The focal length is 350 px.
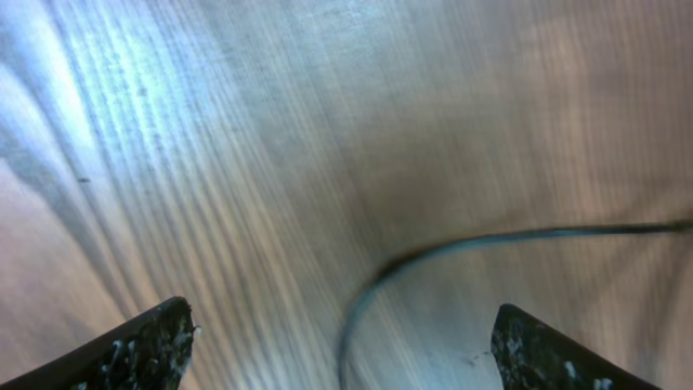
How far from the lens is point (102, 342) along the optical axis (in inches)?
2.61

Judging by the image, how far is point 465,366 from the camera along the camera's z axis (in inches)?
6.76

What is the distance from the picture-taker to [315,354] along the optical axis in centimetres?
17.6

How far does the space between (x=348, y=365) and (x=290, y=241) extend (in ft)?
0.23

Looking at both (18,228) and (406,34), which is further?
(18,228)

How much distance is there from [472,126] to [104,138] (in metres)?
0.16

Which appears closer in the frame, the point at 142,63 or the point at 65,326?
the point at 142,63

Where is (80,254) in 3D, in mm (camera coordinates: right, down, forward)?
(-131, 28, 171)

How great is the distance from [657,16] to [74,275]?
27.6 cm

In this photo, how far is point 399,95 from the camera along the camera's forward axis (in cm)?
14.1

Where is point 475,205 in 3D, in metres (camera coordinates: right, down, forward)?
(0.055, 0.004, 0.150)

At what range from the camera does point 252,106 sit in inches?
5.75

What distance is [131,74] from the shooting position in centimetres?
14.6

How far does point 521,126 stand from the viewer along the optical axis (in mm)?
141

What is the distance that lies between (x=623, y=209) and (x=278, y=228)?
0.15 metres

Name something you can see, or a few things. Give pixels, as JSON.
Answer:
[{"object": "curved cord", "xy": [434, 251]}]

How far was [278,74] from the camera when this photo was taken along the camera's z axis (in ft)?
0.47

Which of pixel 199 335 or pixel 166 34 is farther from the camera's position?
pixel 199 335
